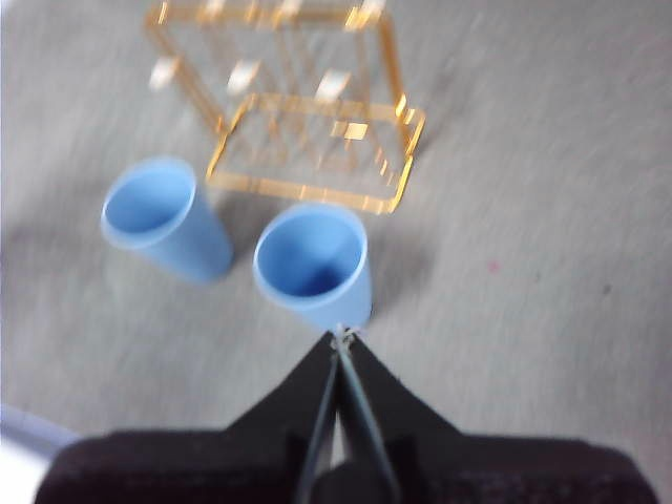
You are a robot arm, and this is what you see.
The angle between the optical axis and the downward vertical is 31°.
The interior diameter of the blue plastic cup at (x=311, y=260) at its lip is 80 millimetres.
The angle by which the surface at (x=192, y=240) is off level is 84°.
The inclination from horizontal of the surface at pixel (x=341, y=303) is 83°.
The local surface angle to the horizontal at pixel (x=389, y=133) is 2°.
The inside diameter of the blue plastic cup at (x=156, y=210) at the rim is 77 millimetres.
